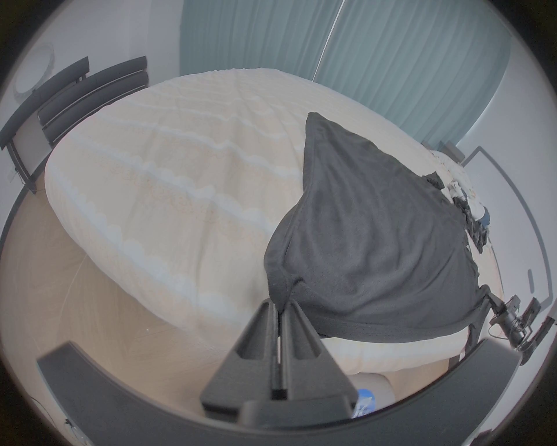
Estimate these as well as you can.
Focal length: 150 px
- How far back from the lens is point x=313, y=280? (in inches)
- roughly 4.3 inches
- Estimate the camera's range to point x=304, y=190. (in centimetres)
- roughly 16.5 centimetres
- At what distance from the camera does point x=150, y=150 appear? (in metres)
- roughly 0.143 metres
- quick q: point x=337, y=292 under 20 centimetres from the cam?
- yes
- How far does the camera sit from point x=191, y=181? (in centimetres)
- roughly 13.5 centimetres
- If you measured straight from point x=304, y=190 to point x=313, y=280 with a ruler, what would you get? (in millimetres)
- roughly 98 millimetres
